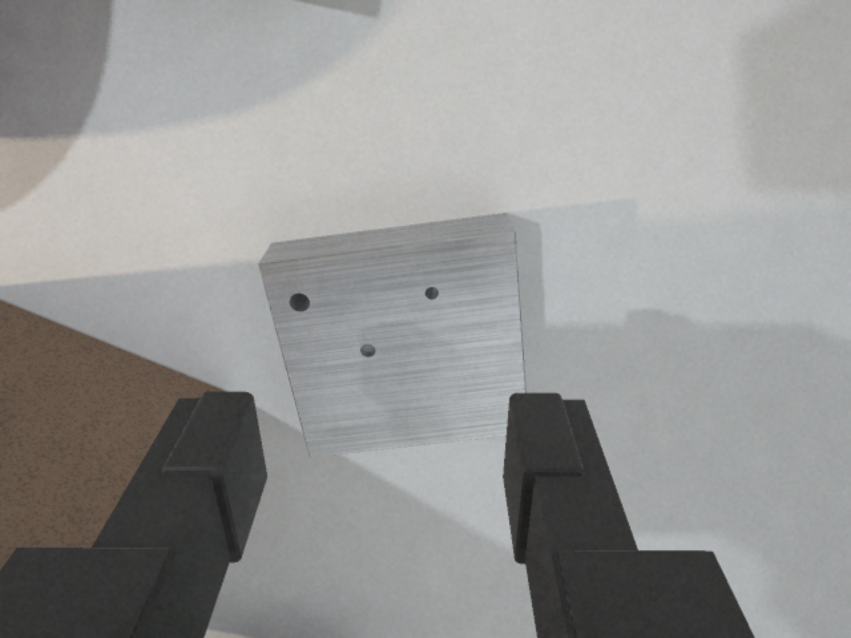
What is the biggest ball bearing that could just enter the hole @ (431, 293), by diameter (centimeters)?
0.4 cm
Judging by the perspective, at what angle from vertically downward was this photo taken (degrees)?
26°
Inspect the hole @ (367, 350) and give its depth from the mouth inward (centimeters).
0.3 cm
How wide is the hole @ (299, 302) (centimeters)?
0.6 cm
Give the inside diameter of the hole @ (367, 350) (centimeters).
0.5 cm
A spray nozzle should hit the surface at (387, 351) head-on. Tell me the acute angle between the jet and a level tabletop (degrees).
90°
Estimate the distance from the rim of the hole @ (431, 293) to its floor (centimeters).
0.5 cm
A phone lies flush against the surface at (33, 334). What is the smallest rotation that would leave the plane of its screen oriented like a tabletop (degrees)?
90°
